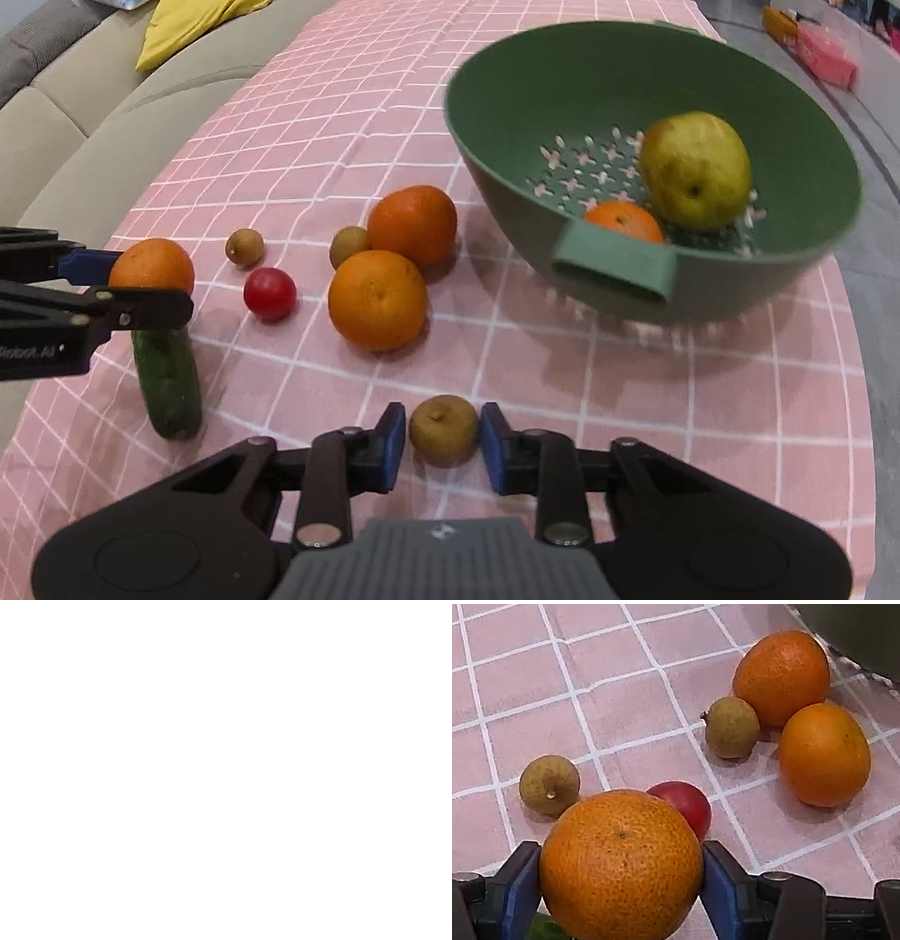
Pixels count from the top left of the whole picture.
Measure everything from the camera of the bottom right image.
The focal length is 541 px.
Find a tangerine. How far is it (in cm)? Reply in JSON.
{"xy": [622, 869], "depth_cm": 12.4}
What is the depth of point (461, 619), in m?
0.304
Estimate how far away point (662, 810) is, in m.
0.137
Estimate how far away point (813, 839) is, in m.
0.222
